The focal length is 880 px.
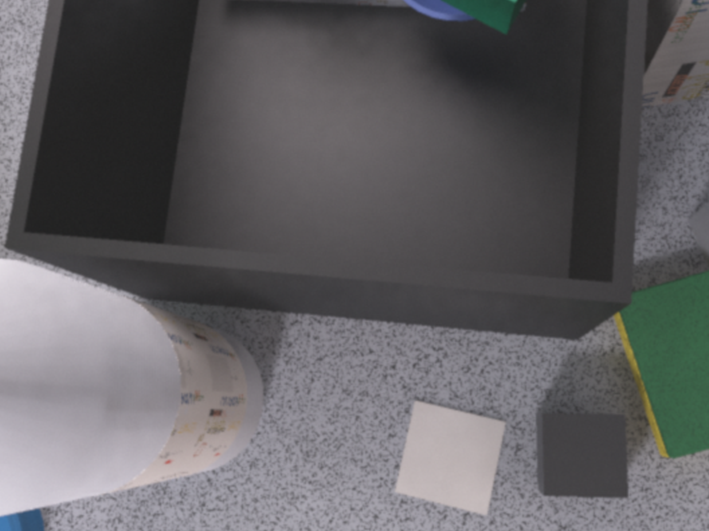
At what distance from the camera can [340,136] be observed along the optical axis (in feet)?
1.774

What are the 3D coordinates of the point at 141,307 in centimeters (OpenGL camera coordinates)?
(-9.1, -1.8, -37.6)

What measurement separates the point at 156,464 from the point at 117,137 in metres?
0.180

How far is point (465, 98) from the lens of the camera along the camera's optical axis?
53.5 cm

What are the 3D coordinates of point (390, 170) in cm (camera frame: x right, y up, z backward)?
(2.2, 5.8, -53.3)

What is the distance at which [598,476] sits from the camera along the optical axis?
0.452m

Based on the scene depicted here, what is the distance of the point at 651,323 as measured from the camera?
1.568ft

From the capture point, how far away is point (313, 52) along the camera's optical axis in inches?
21.73

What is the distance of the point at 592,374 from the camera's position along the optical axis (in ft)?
1.645

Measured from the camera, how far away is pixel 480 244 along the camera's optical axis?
1.702 feet

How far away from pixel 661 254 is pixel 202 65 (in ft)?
1.000

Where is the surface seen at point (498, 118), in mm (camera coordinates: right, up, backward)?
(87, 89, -530)

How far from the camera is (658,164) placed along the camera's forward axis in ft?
1.695

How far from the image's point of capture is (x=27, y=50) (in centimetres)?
58.1

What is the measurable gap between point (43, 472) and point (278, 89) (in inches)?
12.79

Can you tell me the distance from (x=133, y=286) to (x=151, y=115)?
4.03 inches
